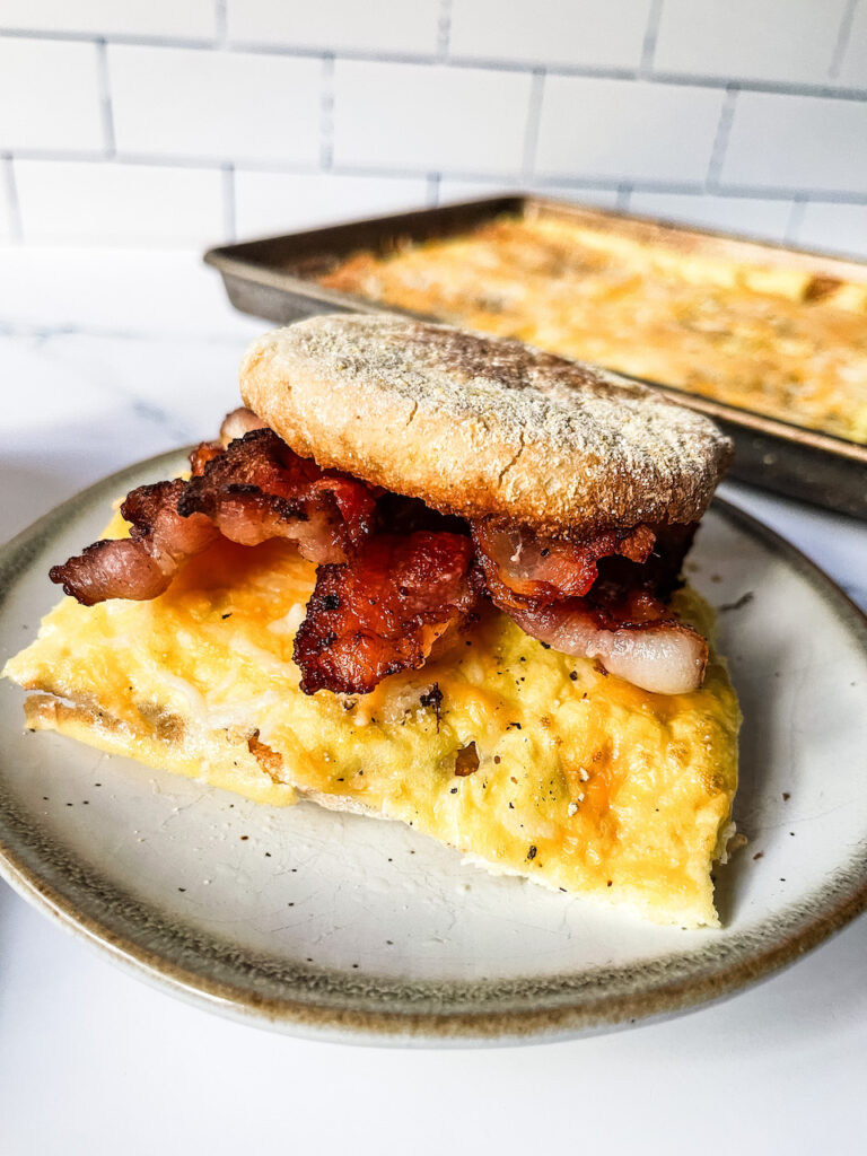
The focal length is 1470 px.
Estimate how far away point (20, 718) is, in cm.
28.3
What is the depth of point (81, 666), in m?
0.288
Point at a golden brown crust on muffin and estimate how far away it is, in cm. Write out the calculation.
Position in the image: (483, 426)
Opposite edges: (241, 370), (719, 478)
Size in the image = sqrt((719 - 241)^2 + (478 - 370)^2) = 490 px
True size ≈ 9.2 cm
Depth = focal length * true size / size in the image = 1470 * 9.2 / 490 = 27.6 cm
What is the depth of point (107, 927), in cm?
23.3
